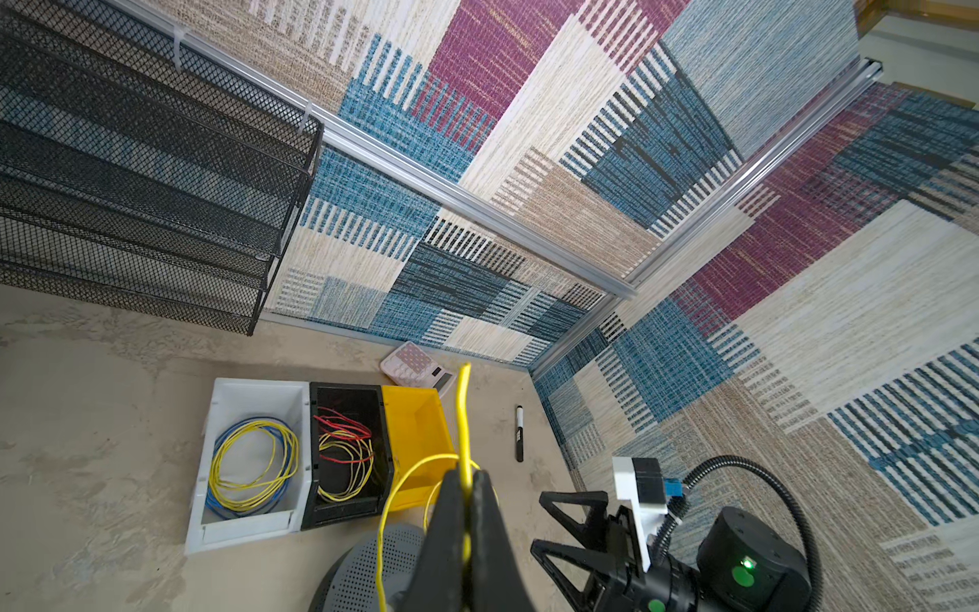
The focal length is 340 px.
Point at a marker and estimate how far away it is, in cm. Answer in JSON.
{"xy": [518, 406], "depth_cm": 91.1}
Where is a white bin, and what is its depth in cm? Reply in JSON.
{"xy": [242, 398], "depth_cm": 49.5}
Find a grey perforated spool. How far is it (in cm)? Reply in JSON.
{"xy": [399, 551], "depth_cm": 46.8}
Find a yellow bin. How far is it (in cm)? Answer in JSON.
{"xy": [419, 438], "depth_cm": 67.8}
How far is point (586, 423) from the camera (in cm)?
94.2
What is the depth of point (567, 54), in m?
0.497
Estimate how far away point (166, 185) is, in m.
0.486
